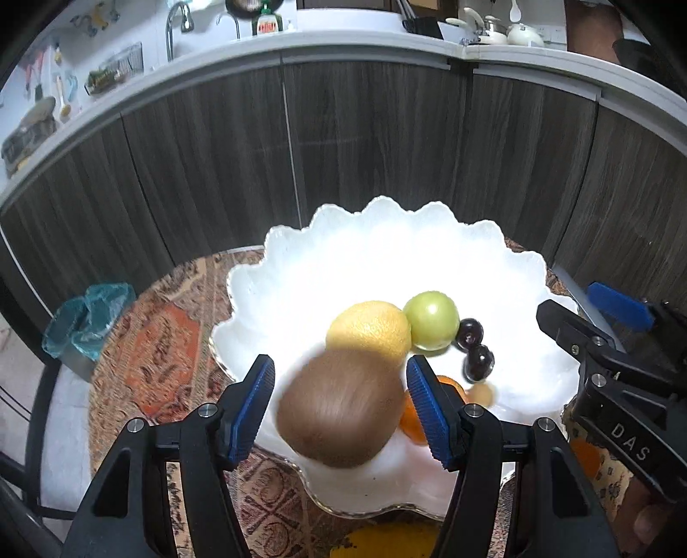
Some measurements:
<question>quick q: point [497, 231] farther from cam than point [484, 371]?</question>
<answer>Yes.</answer>
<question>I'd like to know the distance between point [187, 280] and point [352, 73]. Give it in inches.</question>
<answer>20.6</answer>
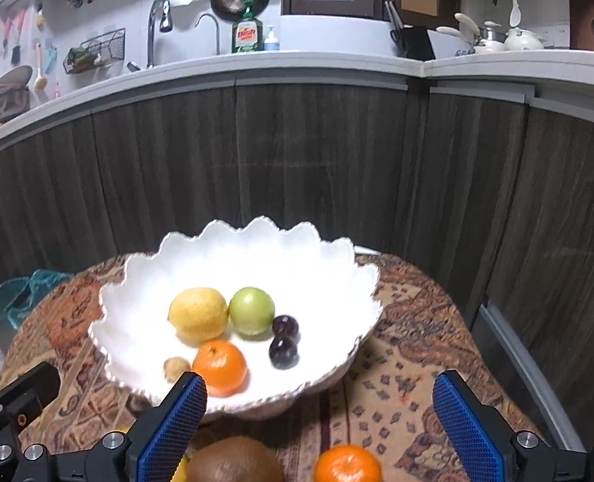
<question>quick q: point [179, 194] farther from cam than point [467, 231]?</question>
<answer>Yes.</answer>
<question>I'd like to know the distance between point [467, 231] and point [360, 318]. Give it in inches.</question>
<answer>13.7</answer>
